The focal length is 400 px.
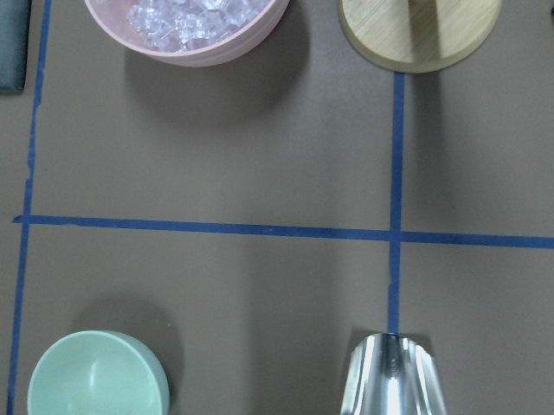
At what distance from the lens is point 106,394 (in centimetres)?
41.0

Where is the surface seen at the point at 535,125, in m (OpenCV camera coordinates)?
(0.234, -0.073, 0.362)

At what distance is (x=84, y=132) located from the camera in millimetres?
448

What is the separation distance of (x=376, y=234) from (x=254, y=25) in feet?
0.71

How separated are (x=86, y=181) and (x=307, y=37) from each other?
0.28m

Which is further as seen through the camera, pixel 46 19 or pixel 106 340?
pixel 46 19

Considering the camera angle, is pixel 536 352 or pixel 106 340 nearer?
pixel 536 352

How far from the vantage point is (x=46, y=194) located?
452mm

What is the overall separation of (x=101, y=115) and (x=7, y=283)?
0.720ft

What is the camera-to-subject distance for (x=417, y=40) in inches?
14.82

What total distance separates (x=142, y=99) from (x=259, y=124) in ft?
0.45

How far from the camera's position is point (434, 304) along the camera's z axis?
367 millimetres

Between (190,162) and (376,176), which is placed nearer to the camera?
(376,176)

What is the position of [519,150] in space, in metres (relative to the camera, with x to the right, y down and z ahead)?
(0.220, -0.050, 0.363)

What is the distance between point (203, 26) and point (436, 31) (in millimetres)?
223

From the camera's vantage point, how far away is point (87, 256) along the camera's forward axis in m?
0.44

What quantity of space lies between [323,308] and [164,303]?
0.16 metres

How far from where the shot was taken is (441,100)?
380 mm

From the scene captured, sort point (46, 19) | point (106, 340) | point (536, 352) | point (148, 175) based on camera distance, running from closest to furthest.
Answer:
point (536, 352) → point (106, 340) → point (148, 175) → point (46, 19)

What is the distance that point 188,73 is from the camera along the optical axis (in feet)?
1.41

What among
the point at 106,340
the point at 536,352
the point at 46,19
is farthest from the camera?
the point at 46,19

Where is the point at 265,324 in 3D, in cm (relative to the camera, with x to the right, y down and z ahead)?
(-1.3, 11.7, 39.4)

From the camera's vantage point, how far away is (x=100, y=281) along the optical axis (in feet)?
1.42
